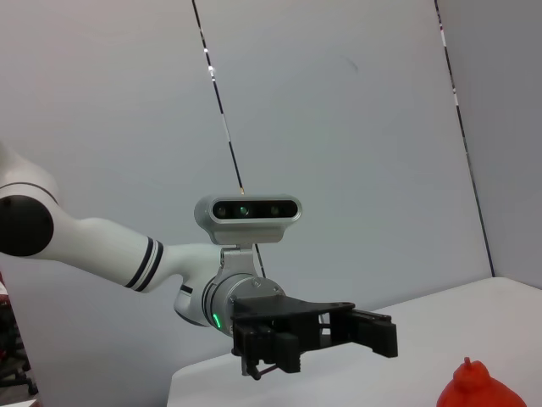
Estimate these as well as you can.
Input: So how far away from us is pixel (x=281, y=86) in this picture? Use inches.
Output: 33.0 in
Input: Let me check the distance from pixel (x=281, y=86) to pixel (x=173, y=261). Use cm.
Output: 40.0 cm
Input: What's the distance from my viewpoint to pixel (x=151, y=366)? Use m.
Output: 0.845 m
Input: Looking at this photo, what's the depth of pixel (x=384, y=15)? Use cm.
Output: 85.2 cm
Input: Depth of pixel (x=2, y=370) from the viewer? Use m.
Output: 2.480 m
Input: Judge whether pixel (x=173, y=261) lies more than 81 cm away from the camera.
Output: no
